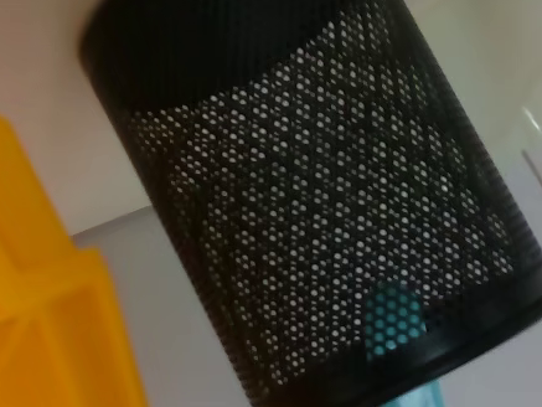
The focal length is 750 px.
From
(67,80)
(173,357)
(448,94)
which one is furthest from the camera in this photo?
(173,357)

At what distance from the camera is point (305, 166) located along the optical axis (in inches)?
6.03

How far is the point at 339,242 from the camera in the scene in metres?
0.151

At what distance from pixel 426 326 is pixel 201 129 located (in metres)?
0.062

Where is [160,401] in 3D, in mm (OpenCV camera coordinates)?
(-50, 90, 338)

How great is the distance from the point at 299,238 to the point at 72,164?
12.9 cm

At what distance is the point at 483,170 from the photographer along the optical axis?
16.6 cm

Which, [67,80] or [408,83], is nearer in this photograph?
[408,83]

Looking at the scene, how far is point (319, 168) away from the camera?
0.153 meters

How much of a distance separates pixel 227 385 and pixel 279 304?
0.205 meters

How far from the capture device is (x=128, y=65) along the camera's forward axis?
0.171 m

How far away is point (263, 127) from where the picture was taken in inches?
6.09

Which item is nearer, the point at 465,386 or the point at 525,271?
the point at 525,271

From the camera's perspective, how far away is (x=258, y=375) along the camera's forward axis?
16.2 centimetres

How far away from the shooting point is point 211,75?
159 millimetres

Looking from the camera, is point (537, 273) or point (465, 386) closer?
point (537, 273)

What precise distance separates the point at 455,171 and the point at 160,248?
0.733ft

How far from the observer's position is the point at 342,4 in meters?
0.162

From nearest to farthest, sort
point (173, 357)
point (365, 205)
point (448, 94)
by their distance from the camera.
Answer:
1. point (365, 205)
2. point (448, 94)
3. point (173, 357)

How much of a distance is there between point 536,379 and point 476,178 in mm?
279

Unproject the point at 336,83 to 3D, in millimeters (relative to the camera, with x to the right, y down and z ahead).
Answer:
(13, -25, 155)

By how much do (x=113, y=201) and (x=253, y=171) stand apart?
179mm

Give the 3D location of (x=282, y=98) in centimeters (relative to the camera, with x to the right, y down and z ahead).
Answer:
(0.2, -2.1, 15.4)
